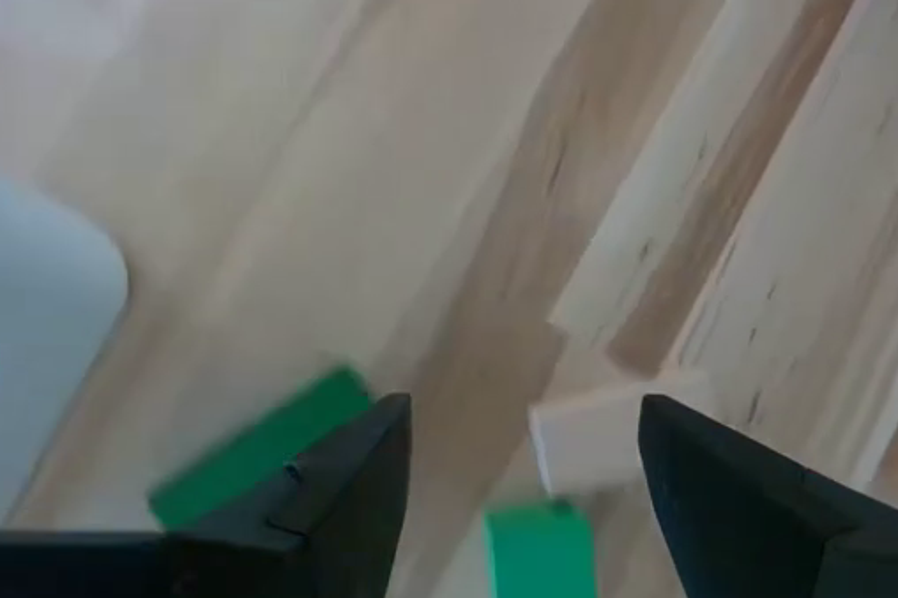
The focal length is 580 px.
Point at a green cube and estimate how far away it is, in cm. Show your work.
Location: (541, 542)
Edges: (490, 571), (592, 562)
Size in the image = √((592 − 490)² + (571 − 562)²) = 102 px
True size ≈ 3.4 cm
Depth = focal length × true size ÷ size in the image = 580 × 3.4 ÷ 102 = 19.3 cm
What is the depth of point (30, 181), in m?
0.194
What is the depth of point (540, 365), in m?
0.203
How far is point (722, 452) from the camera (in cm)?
8.1
